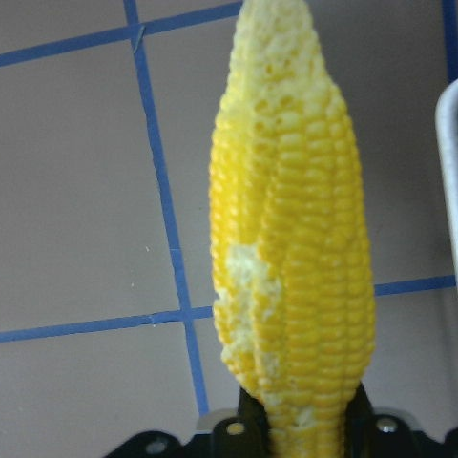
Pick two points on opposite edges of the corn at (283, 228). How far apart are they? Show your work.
Physical size ≈ 4.2 cm
Endpoints: (211, 232), (364, 225)
Size in the image = sqrt((364 - 211)^2 + (232 - 225)^2) = 153 px
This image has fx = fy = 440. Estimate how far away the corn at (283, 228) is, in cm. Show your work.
Depth = focal length * physical size / size in the image = 440 * 4.2 / 153 = 12.1 cm
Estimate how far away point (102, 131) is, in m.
0.374
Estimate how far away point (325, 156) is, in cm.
10.9
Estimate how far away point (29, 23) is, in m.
0.364
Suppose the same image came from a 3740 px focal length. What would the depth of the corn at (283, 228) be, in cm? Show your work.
Depth = focal length * physical size / size in the image = 3740 * 4.2 / 153 = 102.7 cm
